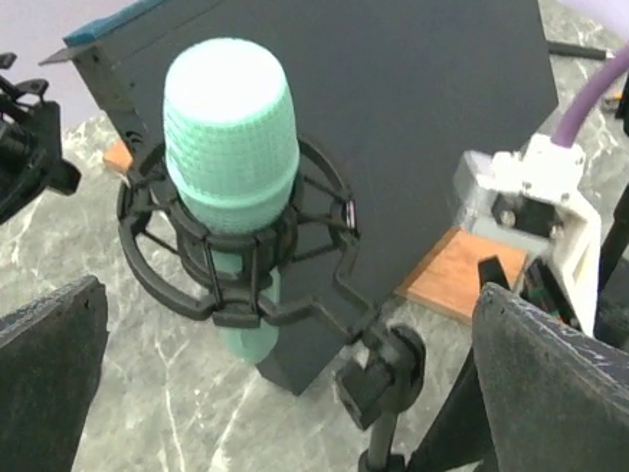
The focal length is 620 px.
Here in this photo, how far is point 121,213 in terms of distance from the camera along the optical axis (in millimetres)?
242

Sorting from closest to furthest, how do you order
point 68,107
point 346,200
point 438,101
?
1. point 346,200
2. point 438,101
3. point 68,107

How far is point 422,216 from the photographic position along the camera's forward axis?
0.539m

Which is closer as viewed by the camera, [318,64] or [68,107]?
[318,64]

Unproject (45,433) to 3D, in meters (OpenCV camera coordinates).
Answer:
(-0.050, 0.037, 0.115)

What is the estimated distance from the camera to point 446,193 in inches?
22.00

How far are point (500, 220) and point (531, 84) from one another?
1.491ft

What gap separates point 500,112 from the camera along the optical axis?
0.599 metres

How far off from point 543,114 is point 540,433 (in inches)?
24.05

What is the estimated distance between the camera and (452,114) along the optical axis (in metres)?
0.547

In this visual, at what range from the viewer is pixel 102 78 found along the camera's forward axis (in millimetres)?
345

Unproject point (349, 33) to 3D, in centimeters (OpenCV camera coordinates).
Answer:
(2.5, -14.7, 44.7)

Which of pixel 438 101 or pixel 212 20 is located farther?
pixel 438 101

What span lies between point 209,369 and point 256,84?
1.227ft

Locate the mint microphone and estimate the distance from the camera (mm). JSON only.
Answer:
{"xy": [231, 143], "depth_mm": 187}

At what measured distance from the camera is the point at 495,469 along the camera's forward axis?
24.8cm

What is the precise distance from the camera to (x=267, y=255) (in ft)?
0.765

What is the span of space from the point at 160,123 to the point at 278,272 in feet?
0.487
